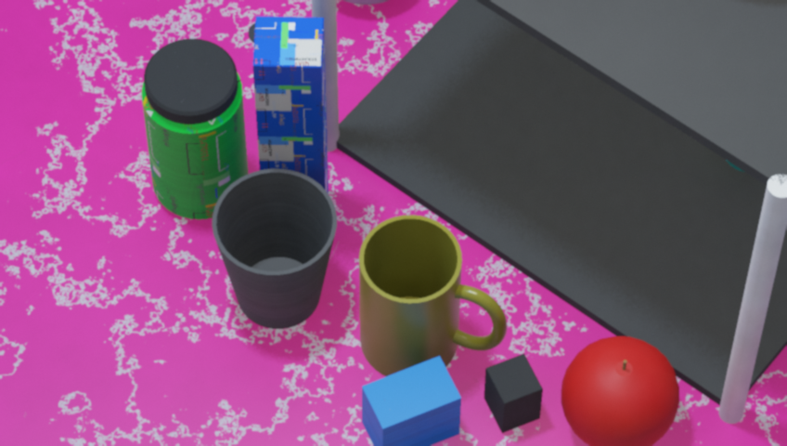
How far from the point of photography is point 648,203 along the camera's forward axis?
208.6cm

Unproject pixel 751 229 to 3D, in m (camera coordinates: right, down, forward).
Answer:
(0.258, 0.004, 2.074)

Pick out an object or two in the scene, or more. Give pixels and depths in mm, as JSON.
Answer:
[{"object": "jar", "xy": [193, 125], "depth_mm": 1983}, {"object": "cup", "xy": [276, 239], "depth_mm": 2050}]

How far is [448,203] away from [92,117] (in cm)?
27.5

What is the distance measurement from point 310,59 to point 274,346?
0.237 meters

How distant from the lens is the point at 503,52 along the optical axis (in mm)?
2155

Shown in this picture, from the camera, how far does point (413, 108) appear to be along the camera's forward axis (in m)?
2.128

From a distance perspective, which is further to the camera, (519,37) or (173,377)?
(519,37)

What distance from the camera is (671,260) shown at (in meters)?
2.060

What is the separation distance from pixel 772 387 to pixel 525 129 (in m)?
0.269

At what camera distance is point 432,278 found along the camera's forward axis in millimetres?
2018

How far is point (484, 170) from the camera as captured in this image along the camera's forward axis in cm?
210.0

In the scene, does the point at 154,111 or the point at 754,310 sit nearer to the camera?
the point at 754,310

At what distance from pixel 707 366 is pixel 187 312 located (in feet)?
1.211

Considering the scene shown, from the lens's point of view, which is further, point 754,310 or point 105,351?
point 105,351

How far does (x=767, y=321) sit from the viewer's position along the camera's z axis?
6.674 feet

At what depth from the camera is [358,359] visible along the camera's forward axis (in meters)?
2.027

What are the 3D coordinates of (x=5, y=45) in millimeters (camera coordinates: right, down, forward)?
(-292, -134, 2167)
